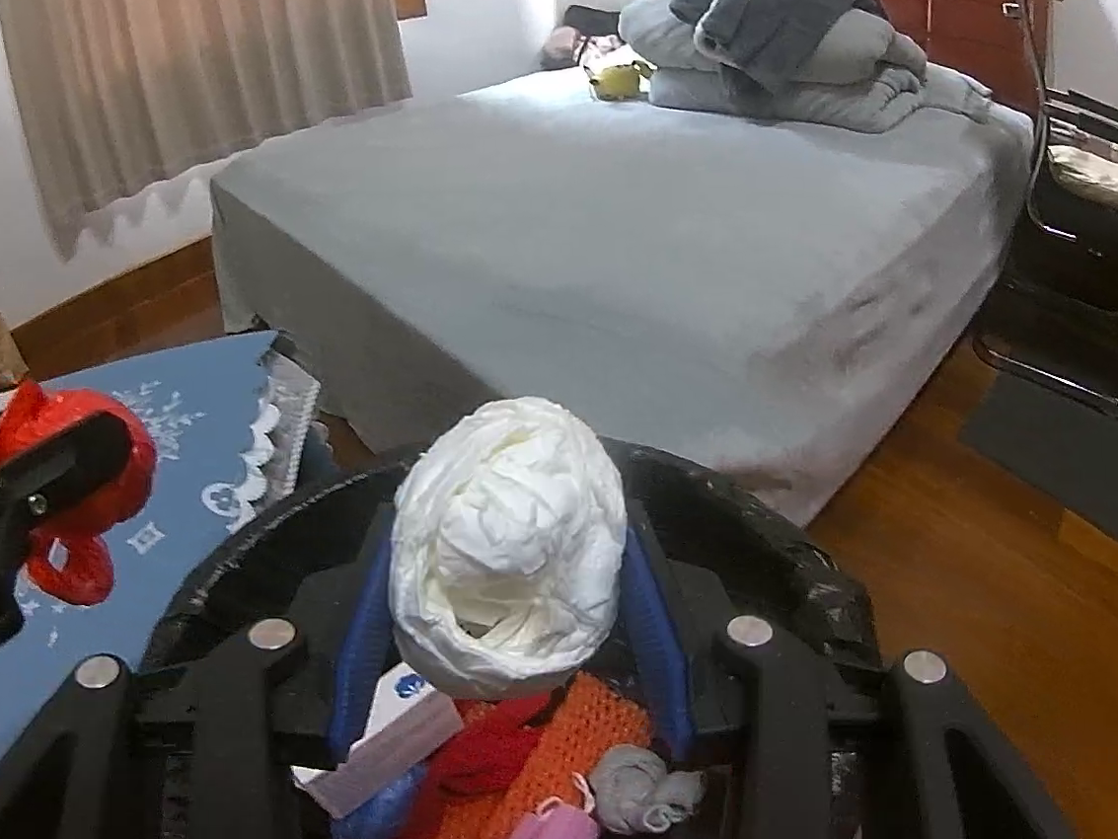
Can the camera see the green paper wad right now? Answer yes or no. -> No.
Point to the black bin, then give the depth in mm. -> (756, 509), 285 mm
the white wad how wide -> Side to side, the width of the white wad is about 41 mm.
